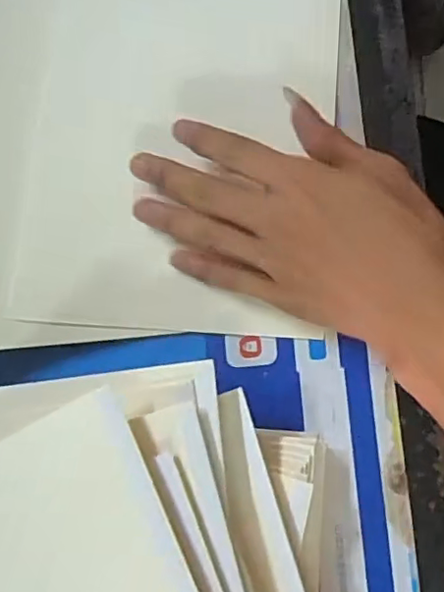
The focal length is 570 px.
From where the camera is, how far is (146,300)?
31.3cm

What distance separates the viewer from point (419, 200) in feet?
0.815

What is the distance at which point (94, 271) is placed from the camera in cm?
32.2

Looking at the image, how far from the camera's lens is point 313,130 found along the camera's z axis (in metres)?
0.272

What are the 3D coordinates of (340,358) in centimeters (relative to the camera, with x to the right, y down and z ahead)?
(6.3, 3.2, 29.7)

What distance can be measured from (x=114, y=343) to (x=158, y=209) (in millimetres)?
74

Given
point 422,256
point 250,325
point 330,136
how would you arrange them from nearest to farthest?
1. point 422,256
2. point 330,136
3. point 250,325

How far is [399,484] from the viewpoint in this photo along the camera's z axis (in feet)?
0.935

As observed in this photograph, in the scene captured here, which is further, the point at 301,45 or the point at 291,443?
the point at 301,45

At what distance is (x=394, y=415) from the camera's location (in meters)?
0.289

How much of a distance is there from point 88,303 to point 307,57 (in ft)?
0.611

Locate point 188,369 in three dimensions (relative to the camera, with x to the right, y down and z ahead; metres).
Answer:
(-0.014, 0.033, 0.266)

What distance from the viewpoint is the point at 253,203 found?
0.270 meters

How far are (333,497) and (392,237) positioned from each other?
137 millimetres

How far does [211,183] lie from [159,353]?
0.094 metres

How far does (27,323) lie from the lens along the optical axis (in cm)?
31.1

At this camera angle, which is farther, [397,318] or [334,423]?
[334,423]

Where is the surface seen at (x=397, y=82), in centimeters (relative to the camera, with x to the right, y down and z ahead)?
(10.2, -12.4, 31.3)

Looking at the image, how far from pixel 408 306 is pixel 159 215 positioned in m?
0.138

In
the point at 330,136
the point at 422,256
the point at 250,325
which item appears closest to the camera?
the point at 422,256

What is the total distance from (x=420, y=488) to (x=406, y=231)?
13.4cm

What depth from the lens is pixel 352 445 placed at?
11.45 inches
